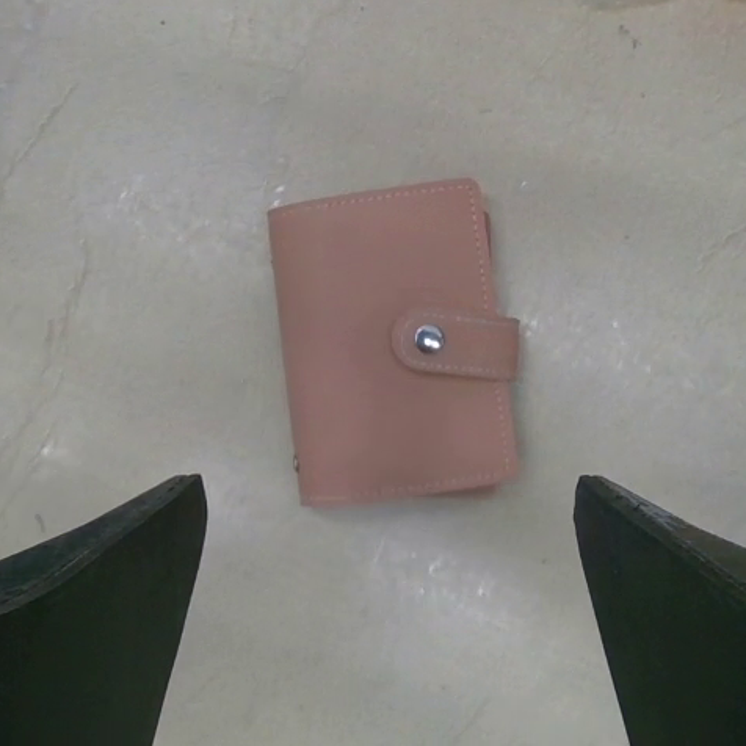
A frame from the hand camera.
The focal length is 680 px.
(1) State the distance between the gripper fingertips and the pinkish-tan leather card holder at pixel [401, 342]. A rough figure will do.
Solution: From the end effector fingertips to the pinkish-tan leather card holder at pixel [401, 342] it is 0.09 meters.
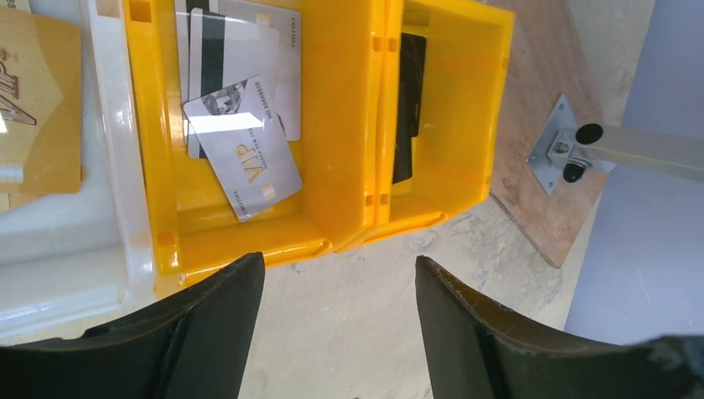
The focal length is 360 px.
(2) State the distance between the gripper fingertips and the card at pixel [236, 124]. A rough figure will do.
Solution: From the end effector fingertips to the card at pixel [236, 124] it is 0.13 meters.
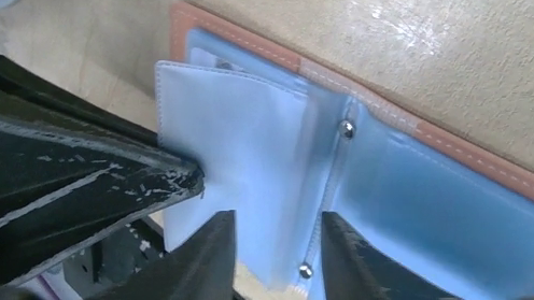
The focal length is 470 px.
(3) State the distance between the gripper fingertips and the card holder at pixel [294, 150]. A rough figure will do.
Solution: From the end effector fingertips to the card holder at pixel [294, 150] it is 0.03 meters.
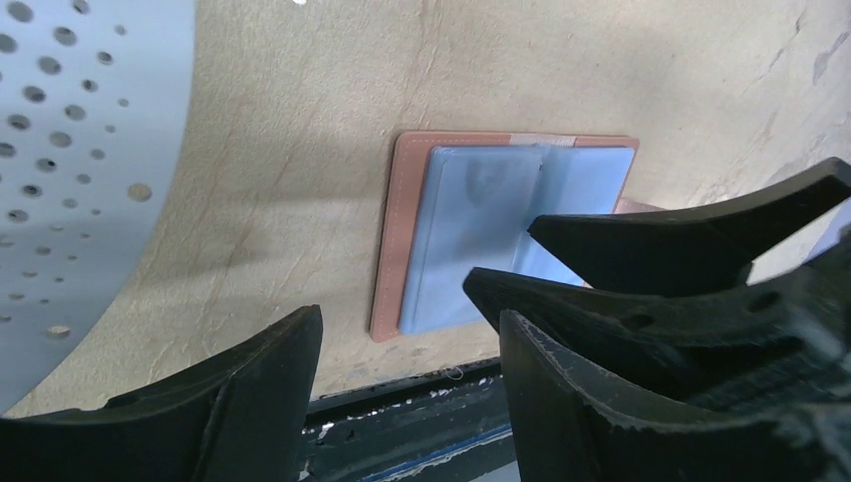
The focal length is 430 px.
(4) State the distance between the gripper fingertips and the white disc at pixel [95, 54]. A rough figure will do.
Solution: From the end effector fingertips to the white disc at pixel [95, 54] it is 0.11 meters.
